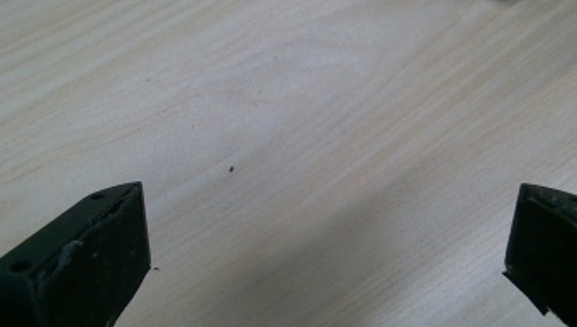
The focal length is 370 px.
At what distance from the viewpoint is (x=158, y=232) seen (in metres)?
0.139

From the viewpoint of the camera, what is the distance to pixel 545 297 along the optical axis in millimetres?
69

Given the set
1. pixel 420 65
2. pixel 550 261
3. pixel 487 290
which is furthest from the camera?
pixel 420 65

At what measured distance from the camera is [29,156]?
0.477 ft

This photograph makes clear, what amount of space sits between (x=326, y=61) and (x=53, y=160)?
116mm

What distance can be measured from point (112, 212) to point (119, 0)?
12.1cm

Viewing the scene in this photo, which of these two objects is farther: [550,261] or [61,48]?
[61,48]

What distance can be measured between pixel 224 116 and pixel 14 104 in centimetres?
8.5

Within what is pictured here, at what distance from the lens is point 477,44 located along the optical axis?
6.13 inches

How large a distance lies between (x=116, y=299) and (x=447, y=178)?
12.1 cm

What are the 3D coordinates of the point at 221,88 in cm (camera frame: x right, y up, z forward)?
(-2.7, 3.0, 15.2)

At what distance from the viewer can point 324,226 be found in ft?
0.458

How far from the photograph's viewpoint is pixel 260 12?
0.159 m

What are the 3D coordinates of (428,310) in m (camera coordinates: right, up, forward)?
(0.051, -0.054, 0.132)

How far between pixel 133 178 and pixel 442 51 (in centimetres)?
13.6

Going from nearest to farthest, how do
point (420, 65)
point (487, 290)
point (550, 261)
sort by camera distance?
point (550, 261), point (487, 290), point (420, 65)

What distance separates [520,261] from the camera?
0.246 feet

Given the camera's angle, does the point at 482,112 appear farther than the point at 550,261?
Yes

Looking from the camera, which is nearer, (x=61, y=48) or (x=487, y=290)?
(x=487, y=290)

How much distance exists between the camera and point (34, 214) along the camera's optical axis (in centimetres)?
14.1

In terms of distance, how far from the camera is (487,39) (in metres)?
0.156

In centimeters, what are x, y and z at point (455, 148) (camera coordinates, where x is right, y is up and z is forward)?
(6.7, 0.6, 14.6)

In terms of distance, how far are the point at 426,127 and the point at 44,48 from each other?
0.527 ft
